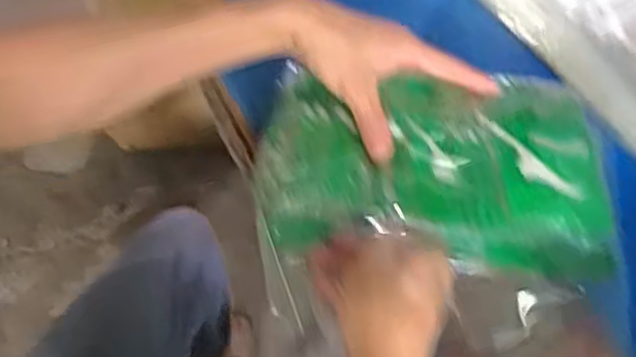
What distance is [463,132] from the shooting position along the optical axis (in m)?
0.494

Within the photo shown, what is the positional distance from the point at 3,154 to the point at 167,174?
0.354 metres

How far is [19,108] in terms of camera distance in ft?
1.410

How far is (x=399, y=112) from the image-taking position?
0.518 meters

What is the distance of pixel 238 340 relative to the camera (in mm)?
1162

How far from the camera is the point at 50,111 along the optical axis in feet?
1.438

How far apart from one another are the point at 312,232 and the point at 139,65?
0.566ft

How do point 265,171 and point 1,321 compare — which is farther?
point 1,321

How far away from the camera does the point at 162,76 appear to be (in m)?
0.458

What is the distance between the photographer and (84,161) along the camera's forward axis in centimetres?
135.1

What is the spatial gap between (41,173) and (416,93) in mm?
1063

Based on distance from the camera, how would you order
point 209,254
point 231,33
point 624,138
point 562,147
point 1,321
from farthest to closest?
point 1,321 → point 209,254 → point 624,138 → point 562,147 → point 231,33

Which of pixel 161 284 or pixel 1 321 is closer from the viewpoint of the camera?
pixel 161 284

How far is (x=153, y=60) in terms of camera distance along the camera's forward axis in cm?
44.4

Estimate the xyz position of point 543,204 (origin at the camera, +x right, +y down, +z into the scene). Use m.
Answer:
(0.171, 0.020, 0.488)

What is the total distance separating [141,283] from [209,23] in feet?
1.144

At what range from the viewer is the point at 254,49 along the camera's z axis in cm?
47.5

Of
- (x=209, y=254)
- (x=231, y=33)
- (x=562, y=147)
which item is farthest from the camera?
(x=209, y=254)

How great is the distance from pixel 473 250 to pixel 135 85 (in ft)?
0.902

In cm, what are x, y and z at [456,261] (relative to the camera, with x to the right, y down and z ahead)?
(10.1, 6.1, 46.9)

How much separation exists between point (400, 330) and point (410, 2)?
17.45 inches

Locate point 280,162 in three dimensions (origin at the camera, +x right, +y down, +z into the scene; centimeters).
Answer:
(-2.9, -1.2, 49.2)

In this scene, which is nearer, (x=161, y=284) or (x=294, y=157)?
(x=294, y=157)
